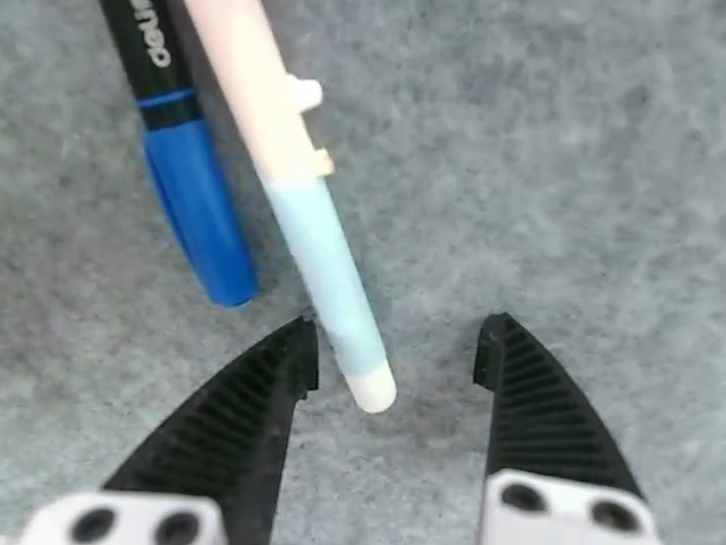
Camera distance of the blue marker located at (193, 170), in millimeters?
98 mm
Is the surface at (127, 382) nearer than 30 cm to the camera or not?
yes
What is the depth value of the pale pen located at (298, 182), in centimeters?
9.9 cm
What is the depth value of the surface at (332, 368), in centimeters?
13.2 cm
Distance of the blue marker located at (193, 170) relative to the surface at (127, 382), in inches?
2.7 in
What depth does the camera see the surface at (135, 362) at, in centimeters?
13.4 cm
